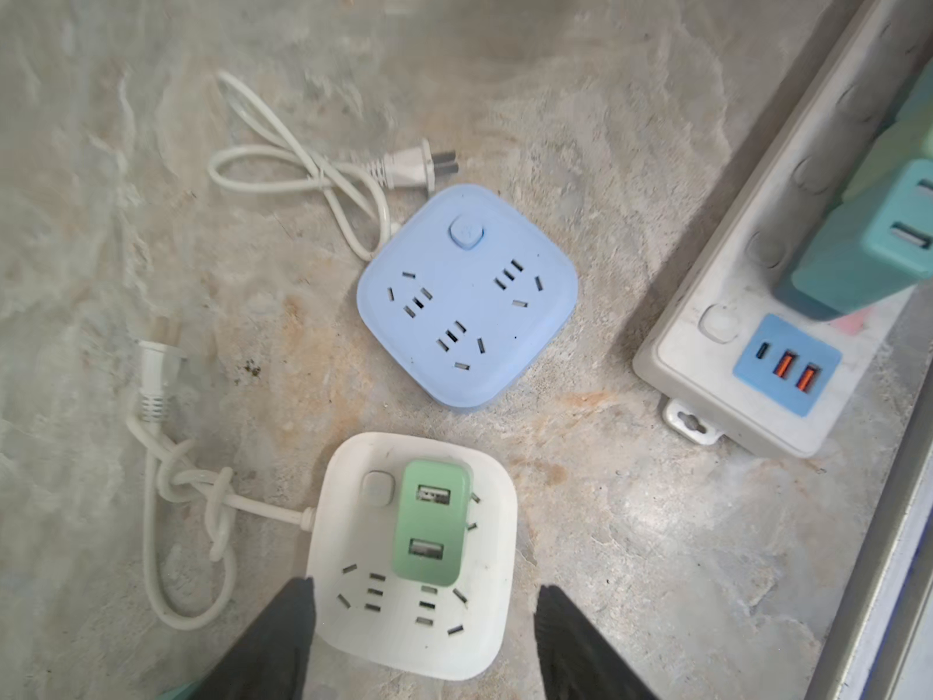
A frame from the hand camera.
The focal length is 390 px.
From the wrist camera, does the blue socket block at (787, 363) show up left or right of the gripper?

Right.

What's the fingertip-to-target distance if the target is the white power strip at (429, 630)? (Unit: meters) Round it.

Distance is 0.10 m.

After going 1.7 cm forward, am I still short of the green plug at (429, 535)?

yes

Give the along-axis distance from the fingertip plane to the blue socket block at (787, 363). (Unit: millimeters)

Close to 96 mm.

